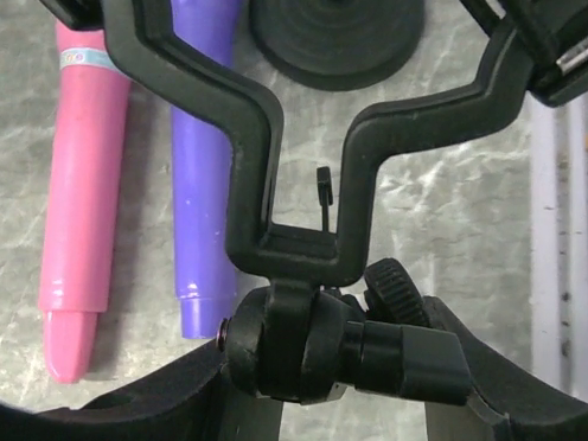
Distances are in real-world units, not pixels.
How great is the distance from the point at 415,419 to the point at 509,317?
76 millimetres

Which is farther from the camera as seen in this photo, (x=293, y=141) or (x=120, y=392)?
(x=293, y=141)

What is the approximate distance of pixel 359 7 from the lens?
31.1cm

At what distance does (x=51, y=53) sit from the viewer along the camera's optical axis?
35.0 centimetres

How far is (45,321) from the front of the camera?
0.28m

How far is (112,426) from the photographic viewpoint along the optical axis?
1.96 inches

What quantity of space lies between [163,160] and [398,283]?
23.0 cm

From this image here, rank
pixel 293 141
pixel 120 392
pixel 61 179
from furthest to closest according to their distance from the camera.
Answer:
pixel 293 141 → pixel 61 179 → pixel 120 392

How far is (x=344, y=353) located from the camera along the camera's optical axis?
9.0 cm

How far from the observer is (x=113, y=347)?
0.30 metres

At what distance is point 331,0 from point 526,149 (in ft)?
0.48

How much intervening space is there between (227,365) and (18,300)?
0.857ft

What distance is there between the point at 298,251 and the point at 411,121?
0.03 meters

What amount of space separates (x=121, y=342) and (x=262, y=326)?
0.749 feet

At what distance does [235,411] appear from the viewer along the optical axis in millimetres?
87

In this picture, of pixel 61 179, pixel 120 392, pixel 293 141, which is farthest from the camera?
pixel 293 141

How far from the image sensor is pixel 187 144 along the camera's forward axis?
288 millimetres

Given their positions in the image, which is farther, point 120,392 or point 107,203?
point 107,203

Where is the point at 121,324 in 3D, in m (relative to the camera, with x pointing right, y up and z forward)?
(-0.094, -0.058, 0.299)

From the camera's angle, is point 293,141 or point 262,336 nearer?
point 262,336

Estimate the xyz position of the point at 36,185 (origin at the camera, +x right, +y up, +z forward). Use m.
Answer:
(-0.149, 0.020, 0.328)

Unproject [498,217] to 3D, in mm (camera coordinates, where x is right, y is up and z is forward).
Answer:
(119, 2, 285)

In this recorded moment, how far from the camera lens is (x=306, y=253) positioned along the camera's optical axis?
90 millimetres
